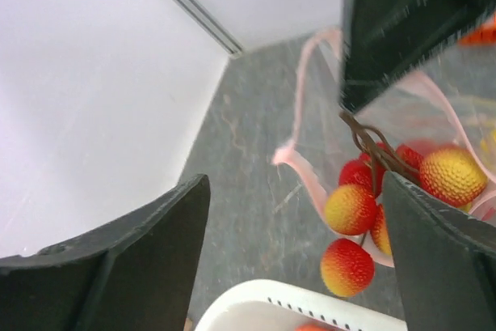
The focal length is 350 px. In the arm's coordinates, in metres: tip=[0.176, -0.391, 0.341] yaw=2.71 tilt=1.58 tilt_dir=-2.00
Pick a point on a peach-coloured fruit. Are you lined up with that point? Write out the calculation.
Peach-coloured fruit: pixel (357, 276)
Where the gripper would land if it went straight down: (465, 321)
Error right in the image ≈ -0.011 m
Error up in the image ≈ -0.016 m (measured parallel to the ground, though from here the point appears above the landing spot)
Image right, in the arm's axes = (cos(yaw), sin(yaw)) = (cos(2.71), sin(2.71)) = (-0.908, 0.418)
Image up, in the arm's axes = (-sin(yaw), cos(yaw)) = (-0.418, -0.908)
Move = error right · image right + error up · image up = -0.011 · (-0.908, 0.418) + (-0.016) · (-0.418, -0.908) = (0.017, 0.010) m
Target = tip + move = (0.176, -0.391) + (0.017, 0.010) = (0.193, -0.381) m
Distance to move = √(0.017² + 0.010²) = 0.01972 m
Lined up (within 0.02 m)? 0.01972 < 0.02, so yes
